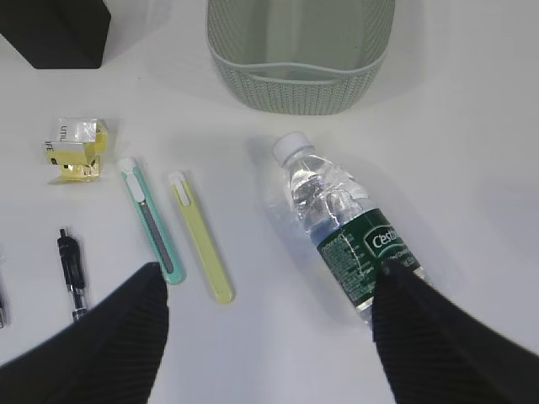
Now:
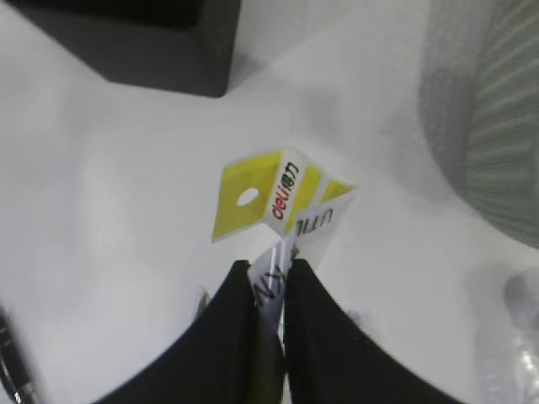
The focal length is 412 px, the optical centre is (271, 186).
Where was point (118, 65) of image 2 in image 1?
[34, 44]
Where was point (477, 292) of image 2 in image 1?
[251, 153]
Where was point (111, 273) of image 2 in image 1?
[30, 167]
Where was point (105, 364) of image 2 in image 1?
[22, 220]
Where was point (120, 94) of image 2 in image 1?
[44, 74]
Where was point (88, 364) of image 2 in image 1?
[11, 221]
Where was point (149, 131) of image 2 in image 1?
[58, 90]
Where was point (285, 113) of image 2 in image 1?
[135, 72]
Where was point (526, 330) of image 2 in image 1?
[283, 171]
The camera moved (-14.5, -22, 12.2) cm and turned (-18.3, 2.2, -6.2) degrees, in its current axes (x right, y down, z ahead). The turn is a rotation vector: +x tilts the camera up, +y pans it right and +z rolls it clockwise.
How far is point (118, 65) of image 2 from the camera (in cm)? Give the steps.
Same point in image 1: (34, 44)
Lens distortion: small
With the camera's turn undone = (34, 44) rotated by (18.3, -2.2, 6.2) degrees = (-10, -169)
Shift in y = -169 - 65 = -234 px
Pixels from centre = -169 - 186 = -355 px
Depth = (focal length × move down - pixels from centre × move ahead) / shift = (412 × (-22) - (-355) × 12.2) / (-234) = (-9064 - (-4331)) / (-234) = -4733 / (-234) = 20.2 cm
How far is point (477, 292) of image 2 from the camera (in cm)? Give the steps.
Same point in image 1: (251, 153)
Lens distortion: small
With the camera's turn undone = (251, 153) rotated by (18.3, -2.2, 6.2) degrees = (244, 9)
Shift in y = 9 - 292 = -283 px
Pixels from centre = 9 - 186 = -177 px
Depth = (focal length × move down - pixels from centre × move ahead) / shift = (412 × (-22) - (-177) × 12.2) / (-283) = (-9064 - (-2159.4)) / (-283) = -6904.6 / (-283) = 24.4 cm
